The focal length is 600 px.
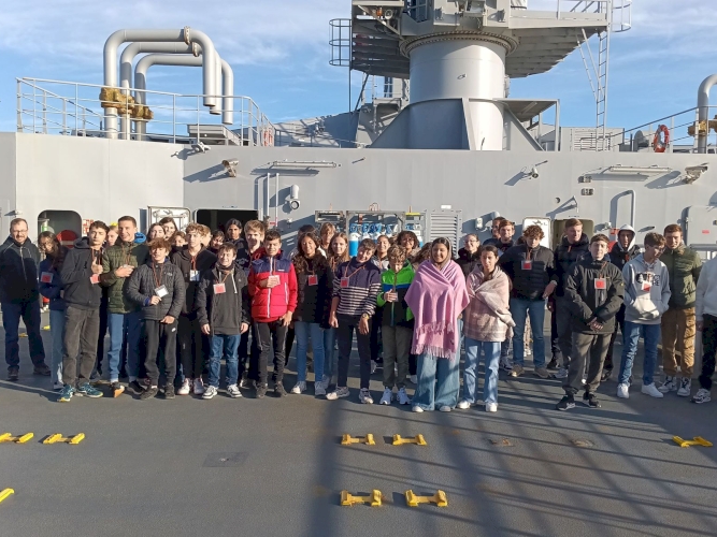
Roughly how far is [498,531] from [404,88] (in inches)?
687

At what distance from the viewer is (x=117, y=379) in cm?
662

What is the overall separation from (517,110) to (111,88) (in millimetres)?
9412

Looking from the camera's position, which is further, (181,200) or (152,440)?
(181,200)

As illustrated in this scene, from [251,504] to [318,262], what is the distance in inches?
122

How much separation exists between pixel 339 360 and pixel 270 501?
2.62 m

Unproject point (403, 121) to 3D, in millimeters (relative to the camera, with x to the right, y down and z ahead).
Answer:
(1114, -3611, 14741)

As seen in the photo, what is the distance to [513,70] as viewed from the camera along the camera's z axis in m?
16.5

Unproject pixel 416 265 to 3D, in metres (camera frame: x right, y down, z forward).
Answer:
(0.64, -0.03, 6.54)

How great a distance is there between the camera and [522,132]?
47.7 ft

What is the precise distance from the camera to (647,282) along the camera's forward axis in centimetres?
635

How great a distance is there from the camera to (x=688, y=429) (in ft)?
17.7

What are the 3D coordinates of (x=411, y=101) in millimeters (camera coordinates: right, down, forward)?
(1277, -4044, 14488)

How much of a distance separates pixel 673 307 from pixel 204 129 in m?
10.8

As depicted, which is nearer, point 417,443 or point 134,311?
point 417,443

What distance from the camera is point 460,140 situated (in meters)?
13.7

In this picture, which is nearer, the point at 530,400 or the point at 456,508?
the point at 456,508

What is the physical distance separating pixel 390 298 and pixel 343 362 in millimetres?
980

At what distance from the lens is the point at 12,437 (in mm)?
5118

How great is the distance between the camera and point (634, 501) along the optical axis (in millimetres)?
3922

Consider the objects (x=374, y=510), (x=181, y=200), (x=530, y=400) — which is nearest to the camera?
(x=374, y=510)

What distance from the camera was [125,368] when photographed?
710 centimetres

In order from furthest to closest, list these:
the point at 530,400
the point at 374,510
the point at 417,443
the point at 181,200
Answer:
the point at 181,200
the point at 530,400
the point at 417,443
the point at 374,510
